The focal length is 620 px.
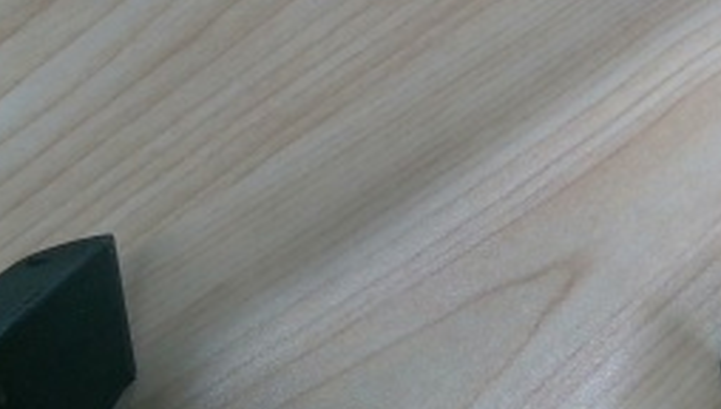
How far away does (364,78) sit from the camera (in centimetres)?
14.9

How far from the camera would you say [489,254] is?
0.419ft

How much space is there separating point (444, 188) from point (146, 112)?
7.1cm

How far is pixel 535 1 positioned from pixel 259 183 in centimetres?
8.4

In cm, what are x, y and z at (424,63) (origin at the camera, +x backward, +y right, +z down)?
(-15.1, 1.5, -3.3)

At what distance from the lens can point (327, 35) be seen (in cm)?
15.5

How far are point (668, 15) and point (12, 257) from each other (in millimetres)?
163

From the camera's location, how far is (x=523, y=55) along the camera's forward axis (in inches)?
5.95

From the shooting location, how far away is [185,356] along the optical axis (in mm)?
120

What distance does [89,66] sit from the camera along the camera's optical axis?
0.498 feet

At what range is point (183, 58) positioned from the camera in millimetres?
153

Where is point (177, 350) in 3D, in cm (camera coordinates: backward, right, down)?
(-12.1, -3.6, 2.9)

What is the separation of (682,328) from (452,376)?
0.048 m

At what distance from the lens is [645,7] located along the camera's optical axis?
0.515 feet

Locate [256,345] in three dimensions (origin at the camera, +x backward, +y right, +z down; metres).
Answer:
(-0.121, -0.020, 0.028)

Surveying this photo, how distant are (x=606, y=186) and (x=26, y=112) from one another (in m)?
0.133

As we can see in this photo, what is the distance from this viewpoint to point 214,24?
0.157 meters
